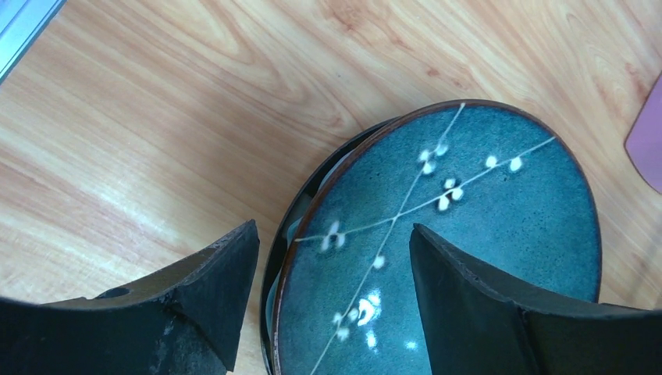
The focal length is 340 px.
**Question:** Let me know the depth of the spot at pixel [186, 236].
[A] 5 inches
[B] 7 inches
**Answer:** [B]

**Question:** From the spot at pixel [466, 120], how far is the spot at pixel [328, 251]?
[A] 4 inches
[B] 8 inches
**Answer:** [A]

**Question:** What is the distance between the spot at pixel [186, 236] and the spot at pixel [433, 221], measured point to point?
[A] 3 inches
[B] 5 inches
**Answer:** [B]

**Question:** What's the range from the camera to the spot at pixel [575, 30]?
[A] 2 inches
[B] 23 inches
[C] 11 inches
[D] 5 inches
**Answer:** [C]

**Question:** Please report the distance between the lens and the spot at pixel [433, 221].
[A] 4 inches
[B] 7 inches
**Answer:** [B]

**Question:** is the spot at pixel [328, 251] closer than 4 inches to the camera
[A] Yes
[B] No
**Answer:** [B]

